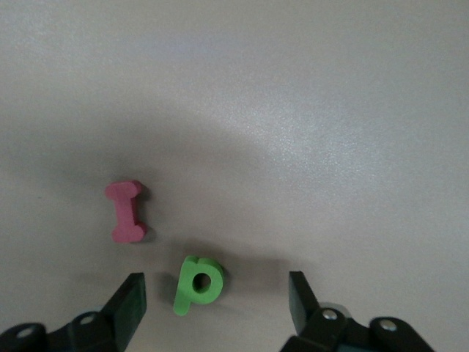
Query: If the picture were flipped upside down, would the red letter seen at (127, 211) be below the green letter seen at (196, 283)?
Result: yes
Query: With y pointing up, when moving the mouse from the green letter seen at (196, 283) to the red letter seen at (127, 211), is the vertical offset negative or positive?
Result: positive
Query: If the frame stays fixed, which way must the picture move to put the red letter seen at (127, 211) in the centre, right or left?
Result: right
